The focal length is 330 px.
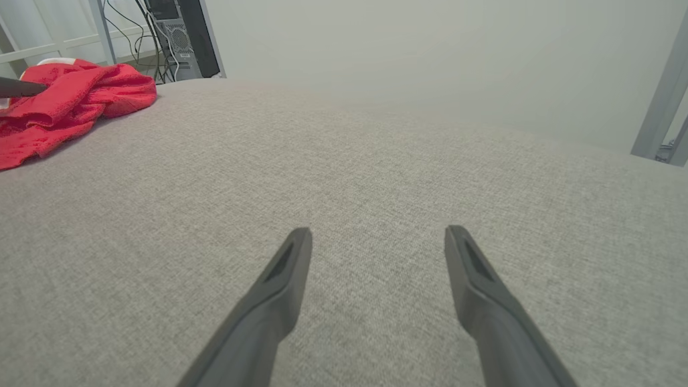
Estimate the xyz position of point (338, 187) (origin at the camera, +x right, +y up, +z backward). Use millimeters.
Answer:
(-3, 3, -191)

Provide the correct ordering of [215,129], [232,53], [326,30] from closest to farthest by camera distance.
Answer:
[215,129] → [326,30] → [232,53]

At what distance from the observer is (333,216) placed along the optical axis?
0.550 feet

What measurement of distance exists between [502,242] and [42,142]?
0.347 metres

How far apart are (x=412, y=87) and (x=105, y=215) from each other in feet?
1.778

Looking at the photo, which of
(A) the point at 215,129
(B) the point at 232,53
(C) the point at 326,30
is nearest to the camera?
(A) the point at 215,129

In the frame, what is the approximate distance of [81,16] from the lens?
6.454 feet

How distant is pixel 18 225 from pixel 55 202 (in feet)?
0.073

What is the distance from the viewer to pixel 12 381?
0.380 ft

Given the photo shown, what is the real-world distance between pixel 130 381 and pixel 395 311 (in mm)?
90

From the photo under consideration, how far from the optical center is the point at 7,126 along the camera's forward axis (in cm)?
30.0

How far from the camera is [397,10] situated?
22.46 inches

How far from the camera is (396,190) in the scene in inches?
7.19

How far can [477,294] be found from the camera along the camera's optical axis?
73 mm

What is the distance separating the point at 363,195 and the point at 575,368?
119mm

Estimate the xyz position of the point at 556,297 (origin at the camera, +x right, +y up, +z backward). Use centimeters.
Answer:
(7.8, -3.8, -11.2)

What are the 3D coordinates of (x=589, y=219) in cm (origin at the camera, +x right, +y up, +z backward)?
(11.9, -1.3, -14.8)

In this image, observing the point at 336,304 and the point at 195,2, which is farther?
the point at 195,2

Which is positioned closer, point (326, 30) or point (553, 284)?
point (553, 284)

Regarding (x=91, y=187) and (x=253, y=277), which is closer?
(x=253, y=277)

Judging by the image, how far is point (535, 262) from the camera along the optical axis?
0.128 m

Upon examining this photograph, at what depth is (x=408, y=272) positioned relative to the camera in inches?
5.13

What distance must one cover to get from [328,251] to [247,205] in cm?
6.2
